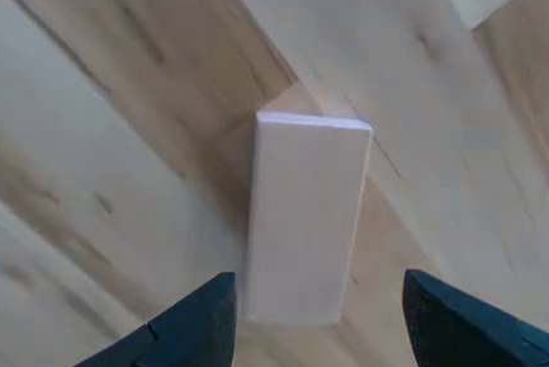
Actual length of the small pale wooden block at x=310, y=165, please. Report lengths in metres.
0.063 m
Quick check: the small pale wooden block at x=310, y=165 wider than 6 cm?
nope
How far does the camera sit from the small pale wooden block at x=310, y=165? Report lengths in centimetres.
11.2 cm
